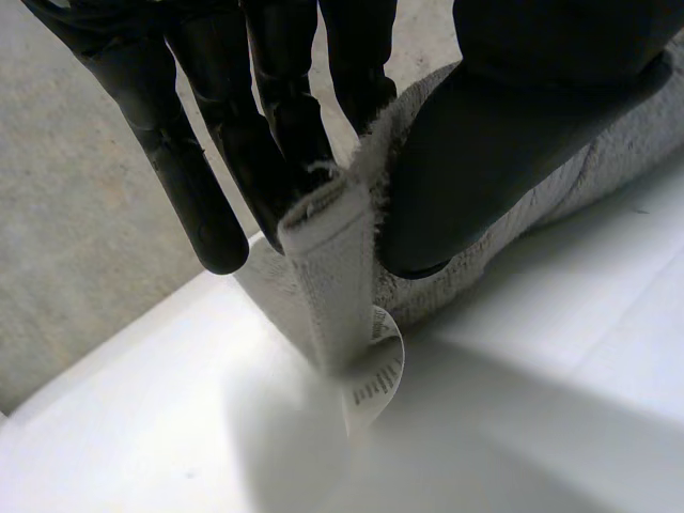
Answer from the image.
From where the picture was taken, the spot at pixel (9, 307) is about 19.8 in away.
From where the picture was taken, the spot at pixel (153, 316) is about 20.9 in away.
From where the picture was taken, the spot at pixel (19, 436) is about 15.8 in away.
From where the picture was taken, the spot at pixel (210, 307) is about 18.1 in away.
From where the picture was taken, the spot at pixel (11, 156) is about 19.3 in away.
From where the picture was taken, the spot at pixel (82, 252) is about 20.8 in away.
